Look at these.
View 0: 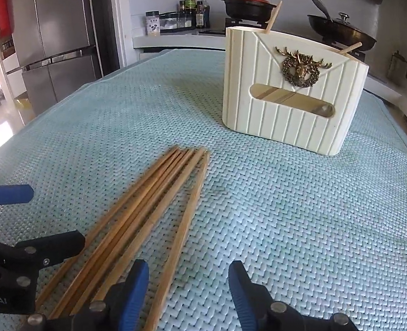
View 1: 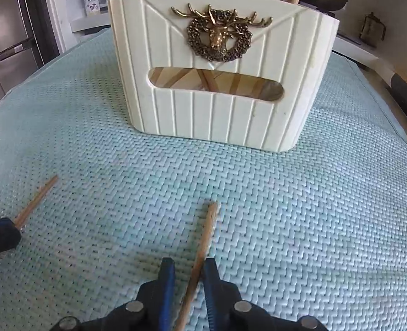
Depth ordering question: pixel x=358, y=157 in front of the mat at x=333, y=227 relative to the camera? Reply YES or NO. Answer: NO
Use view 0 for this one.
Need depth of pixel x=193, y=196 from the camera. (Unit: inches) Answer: I'd say 7.1 inches.
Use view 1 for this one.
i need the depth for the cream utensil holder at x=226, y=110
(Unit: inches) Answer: It's 6.5 inches away.
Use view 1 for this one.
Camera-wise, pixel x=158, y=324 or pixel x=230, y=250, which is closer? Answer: Pixel x=158, y=324 sits closer.
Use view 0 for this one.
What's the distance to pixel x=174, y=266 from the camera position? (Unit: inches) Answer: The camera is 5.1 inches from pixel x=174, y=266.
